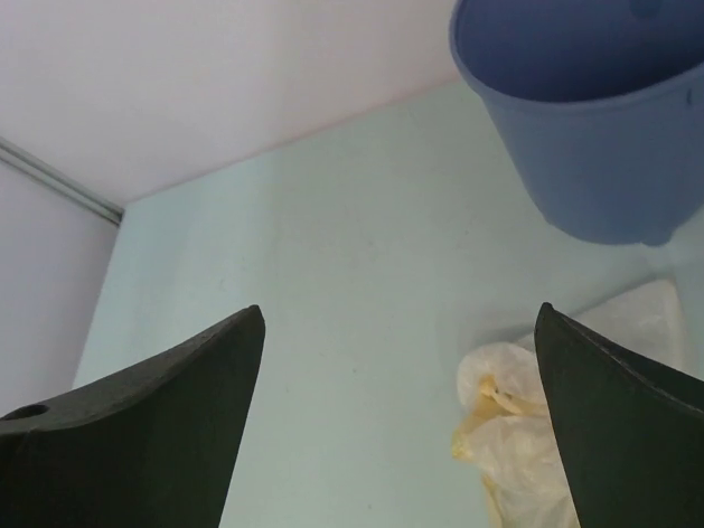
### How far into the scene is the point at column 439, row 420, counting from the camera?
543 mm.

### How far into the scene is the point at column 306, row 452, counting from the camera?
612 mm.

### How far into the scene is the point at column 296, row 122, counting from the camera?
874 mm.

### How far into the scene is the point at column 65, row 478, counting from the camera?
66 mm.

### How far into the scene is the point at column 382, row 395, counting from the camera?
592 mm.

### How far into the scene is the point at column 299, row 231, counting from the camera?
793 mm.

